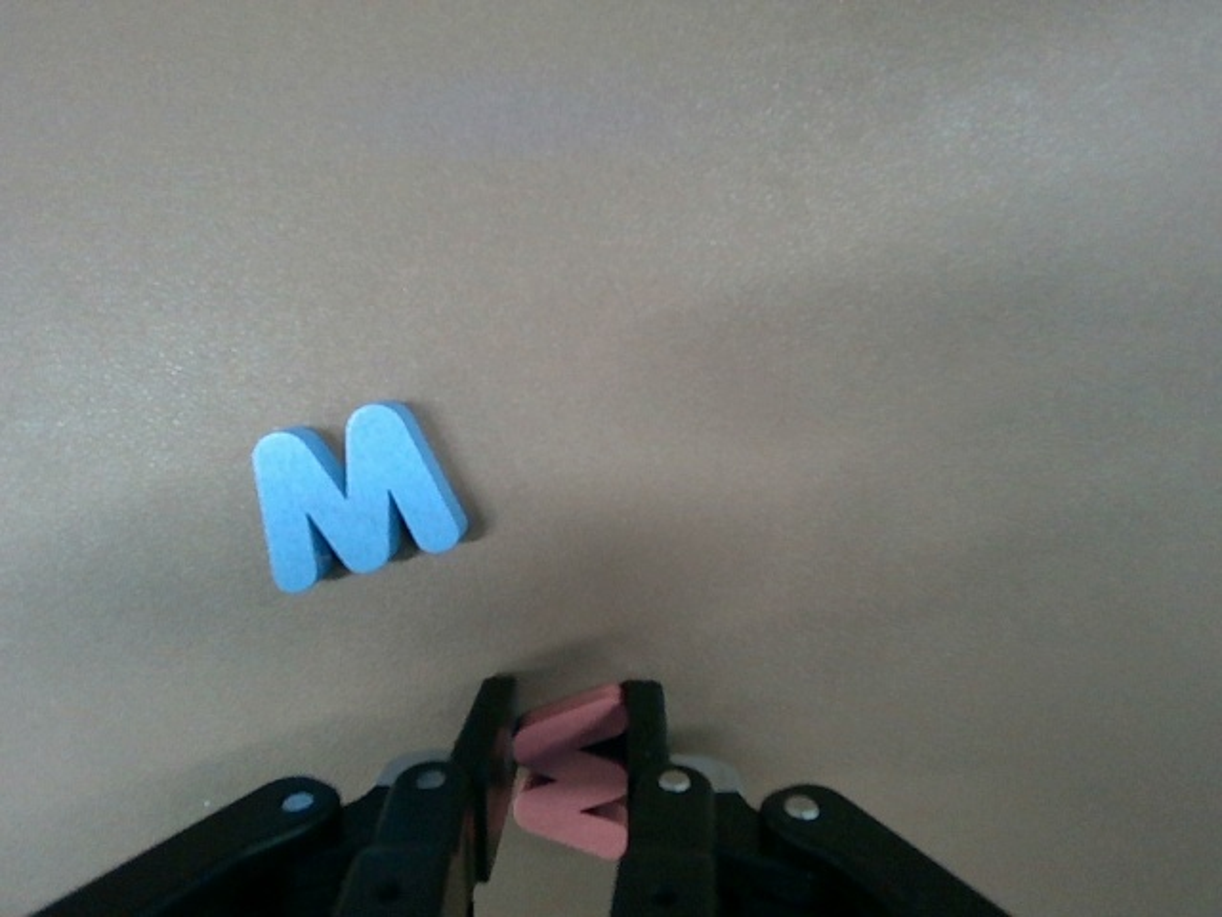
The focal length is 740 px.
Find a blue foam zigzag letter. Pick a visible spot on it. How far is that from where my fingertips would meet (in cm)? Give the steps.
Where the fingertips would meet: pixel (570, 746), depth ≈ 16.4 cm
Blue foam zigzag letter: pixel (325, 516), depth ≈ 14.1 cm
Ahead = object depth - fingertip depth = 14.1 - 16.4 = -2.3 cm
Right of the fingertips ≈ -4.5 cm
Down from the fingertips ≈ -5.3 cm
Distance = sqrt(ahead^2 + right^2 + down^2) = sqrt((-2.3)^2 + (-4.5)^2 + (-5.3)^2) = 7.3 cm
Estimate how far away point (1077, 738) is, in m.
0.153
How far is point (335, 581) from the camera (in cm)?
15.0
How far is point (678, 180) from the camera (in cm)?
13.7
